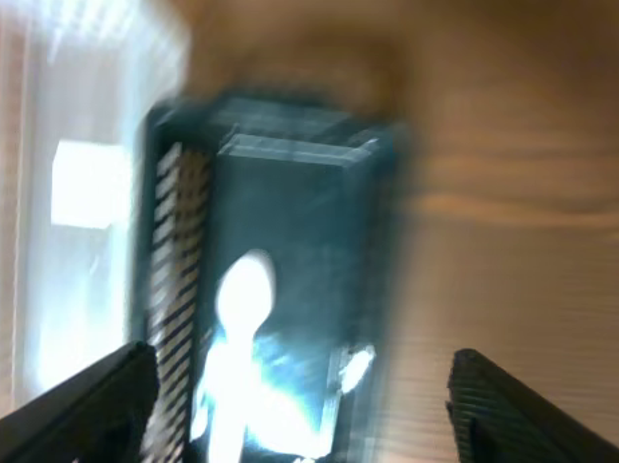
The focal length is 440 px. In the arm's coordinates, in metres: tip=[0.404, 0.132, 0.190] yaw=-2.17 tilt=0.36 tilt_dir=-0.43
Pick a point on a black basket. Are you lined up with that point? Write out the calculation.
Black basket: at (194, 262)
Spot straight below the gripper: (319, 250)
Error right in the picture ≈ -0.082 m
Error up in the picture ≈ -0.009 m
Picture right, in the arm's axes = (cos(yaw), sin(yaw)) = (cos(-2.17), sin(-2.17)) = (-0.564, -0.826)
Picture up, in the arm's axes = (-sin(yaw), cos(yaw)) = (0.826, -0.564)
Move = error right * picture right + error up * picture up = -0.082 * (-0.564, -0.826) + (-0.009) * (0.826, -0.564) = (0.039, 0.073) m
Target = tip + move = (0.404, 0.132) + (0.039, 0.073) = (0.443, 0.205) m
Length of the move = sqrt(0.039^2 + 0.073^2) = 0.083 m
Lined up (within 0.02 m)? 0.083 >= 0.02, so no
